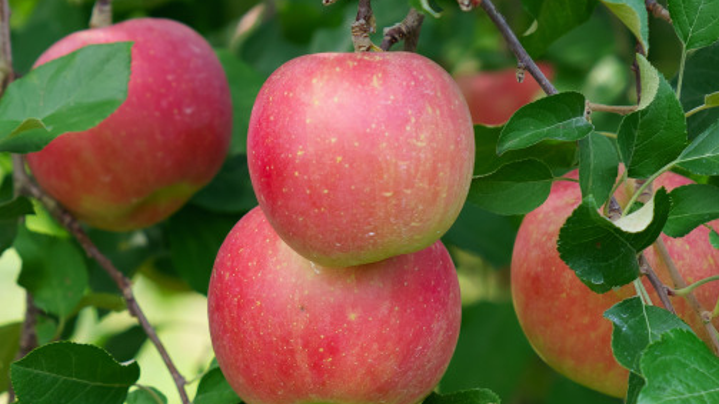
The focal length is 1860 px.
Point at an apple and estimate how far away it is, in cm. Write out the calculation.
Position in the image: (330, 329)
Opposite edges: (207, 310), (455, 346)
Apparent span = √((455 - 207)² + (346 - 310)²) = 251 px
Real span ≈ 8.9 cm
Distance = focal length × real span / apparent span = 1860 × 8.9 / 251 = 66.0 cm
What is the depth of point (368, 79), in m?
0.617
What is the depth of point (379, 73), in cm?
61.7
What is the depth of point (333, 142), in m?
0.612
